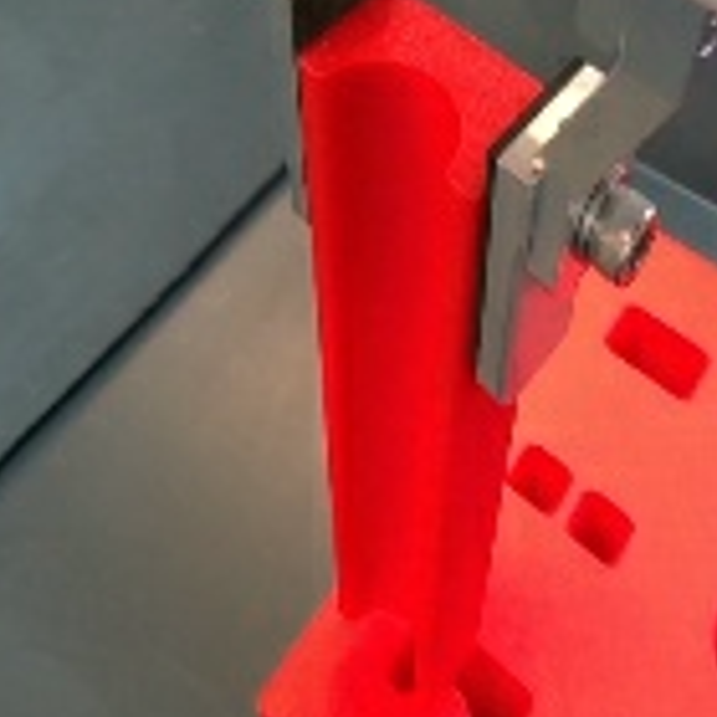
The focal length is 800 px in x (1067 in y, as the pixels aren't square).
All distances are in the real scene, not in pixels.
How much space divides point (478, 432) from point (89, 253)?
268 millimetres

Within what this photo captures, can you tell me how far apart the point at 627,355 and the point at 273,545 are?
15.7 cm

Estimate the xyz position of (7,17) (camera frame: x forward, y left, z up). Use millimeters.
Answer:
(369, 158, 114)

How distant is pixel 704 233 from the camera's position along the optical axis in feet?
1.350

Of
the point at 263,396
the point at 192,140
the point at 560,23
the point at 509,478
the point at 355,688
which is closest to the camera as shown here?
the point at 355,688

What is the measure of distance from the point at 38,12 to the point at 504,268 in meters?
0.329

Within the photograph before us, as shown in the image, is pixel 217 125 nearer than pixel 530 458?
No

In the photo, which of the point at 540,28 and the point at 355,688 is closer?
the point at 355,688

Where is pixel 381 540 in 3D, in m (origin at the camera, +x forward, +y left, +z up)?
(0.199, -0.006, -0.034)

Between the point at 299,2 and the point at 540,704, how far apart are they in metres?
0.178

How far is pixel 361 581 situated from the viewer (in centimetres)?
21.5

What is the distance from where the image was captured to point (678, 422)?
0.956 feet

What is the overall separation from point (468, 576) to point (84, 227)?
253 millimetres

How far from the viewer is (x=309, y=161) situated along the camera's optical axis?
13.6cm

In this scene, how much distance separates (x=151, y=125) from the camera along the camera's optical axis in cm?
39.8

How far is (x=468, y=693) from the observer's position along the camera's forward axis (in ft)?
0.872

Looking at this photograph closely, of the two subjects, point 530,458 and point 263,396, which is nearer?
point 530,458

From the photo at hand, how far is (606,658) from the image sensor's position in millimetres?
246

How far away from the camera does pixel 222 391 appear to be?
36.2cm

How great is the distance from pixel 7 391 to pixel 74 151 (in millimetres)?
90

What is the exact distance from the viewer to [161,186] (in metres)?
0.396

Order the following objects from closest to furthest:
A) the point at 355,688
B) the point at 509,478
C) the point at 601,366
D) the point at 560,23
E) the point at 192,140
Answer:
the point at 355,688 < the point at 509,478 < the point at 601,366 < the point at 192,140 < the point at 560,23

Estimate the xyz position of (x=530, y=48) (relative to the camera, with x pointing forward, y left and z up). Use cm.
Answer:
(44.7, -9.5, 12.8)
